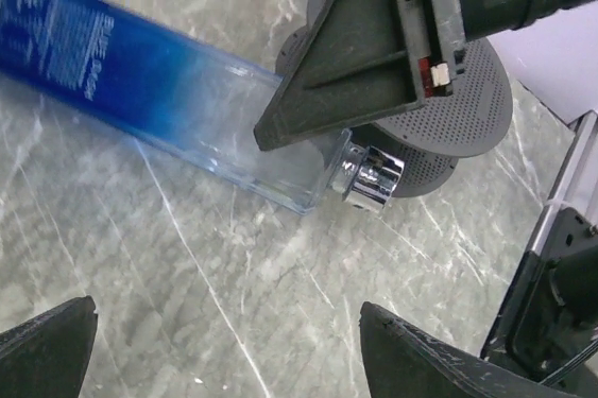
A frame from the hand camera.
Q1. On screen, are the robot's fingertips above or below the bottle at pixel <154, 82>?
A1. below

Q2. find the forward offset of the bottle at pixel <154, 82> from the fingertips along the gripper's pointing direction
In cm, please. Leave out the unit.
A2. 14.4

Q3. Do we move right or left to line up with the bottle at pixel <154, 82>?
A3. left

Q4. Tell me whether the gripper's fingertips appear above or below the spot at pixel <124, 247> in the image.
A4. below

